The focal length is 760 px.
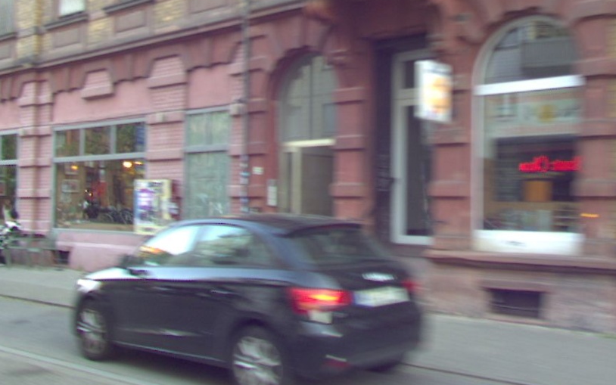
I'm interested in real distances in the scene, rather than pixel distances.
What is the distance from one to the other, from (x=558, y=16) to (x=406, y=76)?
10.4 feet

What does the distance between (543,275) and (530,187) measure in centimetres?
165

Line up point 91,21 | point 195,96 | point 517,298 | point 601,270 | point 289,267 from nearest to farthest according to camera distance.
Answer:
point 289,267 < point 601,270 < point 517,298 < point 195,96 < point 91,21

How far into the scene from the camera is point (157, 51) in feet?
47.4

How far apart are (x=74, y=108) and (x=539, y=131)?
10568mm

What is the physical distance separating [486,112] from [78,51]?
9722mm

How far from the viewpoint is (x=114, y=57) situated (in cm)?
1545

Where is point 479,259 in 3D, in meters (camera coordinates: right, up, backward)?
(2.17, -0.82, -9.49)

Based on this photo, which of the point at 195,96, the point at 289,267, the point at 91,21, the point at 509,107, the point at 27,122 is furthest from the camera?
the point at 27,122

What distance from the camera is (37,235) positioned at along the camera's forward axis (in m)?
17.1

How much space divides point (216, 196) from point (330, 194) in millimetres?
2028

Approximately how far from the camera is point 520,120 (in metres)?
10.2

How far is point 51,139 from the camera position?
17076 millimetres

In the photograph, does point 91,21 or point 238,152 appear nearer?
point 238,152

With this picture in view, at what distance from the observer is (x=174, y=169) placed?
46.2 ft

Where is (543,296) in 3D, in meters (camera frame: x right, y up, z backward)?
(2.85, -1.23, -9.03)

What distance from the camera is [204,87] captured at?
13.7m

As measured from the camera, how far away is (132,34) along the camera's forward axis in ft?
49.2

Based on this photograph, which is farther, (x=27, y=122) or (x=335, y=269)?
(x=27, y=122)

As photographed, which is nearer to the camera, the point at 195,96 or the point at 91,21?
the point at 195,96

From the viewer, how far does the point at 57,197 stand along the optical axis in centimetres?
1720

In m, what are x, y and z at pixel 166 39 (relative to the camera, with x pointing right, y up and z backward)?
(-2.63, 2.76, -14.08)

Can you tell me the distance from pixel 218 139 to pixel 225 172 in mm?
626
